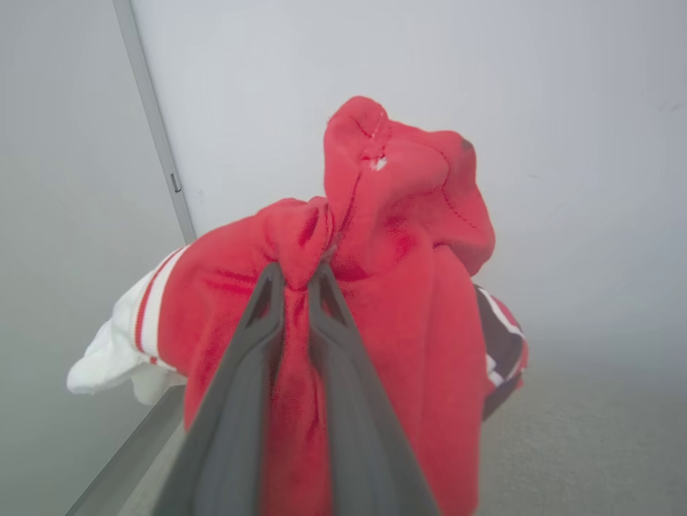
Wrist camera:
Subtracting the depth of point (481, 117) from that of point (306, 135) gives 3.4in.
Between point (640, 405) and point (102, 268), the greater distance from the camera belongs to point (102, 268).
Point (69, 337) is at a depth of 17.7in.
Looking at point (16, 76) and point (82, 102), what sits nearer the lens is point (16, 76).
